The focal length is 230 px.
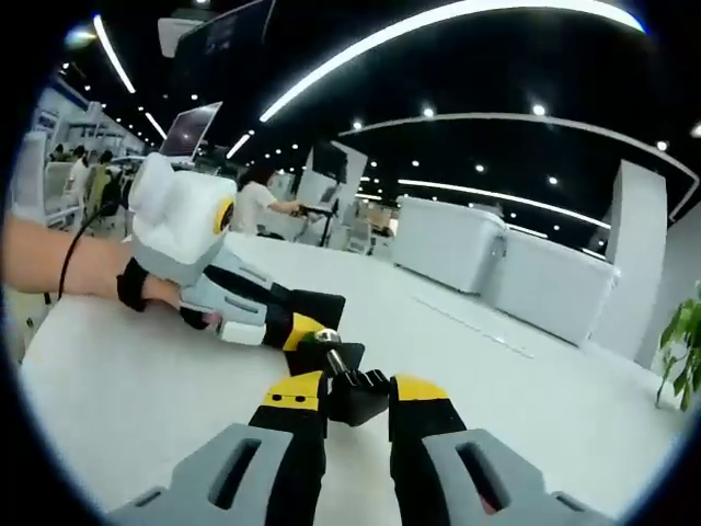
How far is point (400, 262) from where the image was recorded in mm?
927

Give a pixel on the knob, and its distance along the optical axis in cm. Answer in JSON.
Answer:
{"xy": [356, 395], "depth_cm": 9.7}

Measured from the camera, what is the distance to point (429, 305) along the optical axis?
0.467 metres

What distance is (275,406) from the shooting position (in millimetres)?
72

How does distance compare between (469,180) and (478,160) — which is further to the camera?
(469,180)

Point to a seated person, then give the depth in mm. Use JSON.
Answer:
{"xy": [257, 205], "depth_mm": 1537}

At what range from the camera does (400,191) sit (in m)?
5.125

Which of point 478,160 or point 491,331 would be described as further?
point 478,160

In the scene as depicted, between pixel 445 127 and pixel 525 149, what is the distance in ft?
4.636

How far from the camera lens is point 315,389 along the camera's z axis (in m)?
0.087

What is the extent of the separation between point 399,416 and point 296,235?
228.9cm

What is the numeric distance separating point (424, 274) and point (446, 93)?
9.627ft

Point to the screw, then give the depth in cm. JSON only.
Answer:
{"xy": [331, 354], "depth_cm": 14.4}

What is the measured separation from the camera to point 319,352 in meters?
0.150

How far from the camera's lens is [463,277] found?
0.709 metres

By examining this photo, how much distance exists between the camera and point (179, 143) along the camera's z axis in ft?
1.884

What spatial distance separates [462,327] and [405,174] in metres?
5.186

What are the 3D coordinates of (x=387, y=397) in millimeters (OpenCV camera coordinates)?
(14, 68, 103)

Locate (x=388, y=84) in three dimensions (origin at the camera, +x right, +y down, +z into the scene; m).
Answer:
(0.400, -2.564, 2.548)

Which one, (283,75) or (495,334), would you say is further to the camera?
(283,75)
